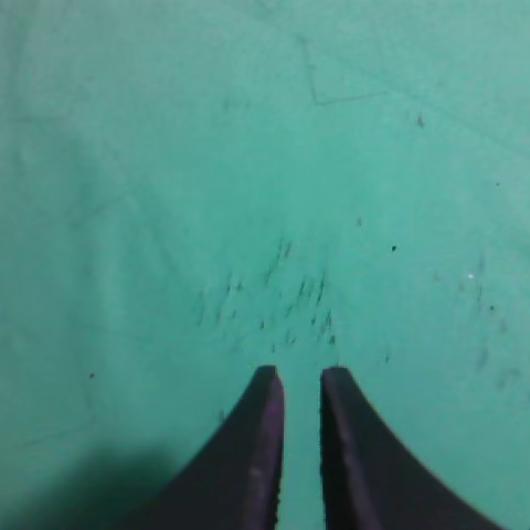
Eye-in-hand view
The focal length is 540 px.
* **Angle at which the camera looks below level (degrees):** 82
